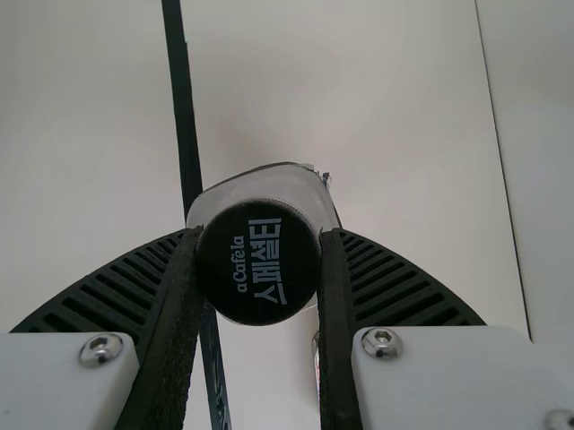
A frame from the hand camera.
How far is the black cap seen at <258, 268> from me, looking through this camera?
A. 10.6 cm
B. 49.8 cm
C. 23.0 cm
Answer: A
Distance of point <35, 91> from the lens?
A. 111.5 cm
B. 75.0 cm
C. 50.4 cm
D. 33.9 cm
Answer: D
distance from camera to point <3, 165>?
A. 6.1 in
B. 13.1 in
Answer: B
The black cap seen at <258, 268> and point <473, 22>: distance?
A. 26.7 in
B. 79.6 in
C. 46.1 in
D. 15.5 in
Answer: D
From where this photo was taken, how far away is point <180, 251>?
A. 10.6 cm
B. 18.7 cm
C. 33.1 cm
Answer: A
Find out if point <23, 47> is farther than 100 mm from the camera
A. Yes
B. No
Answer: A
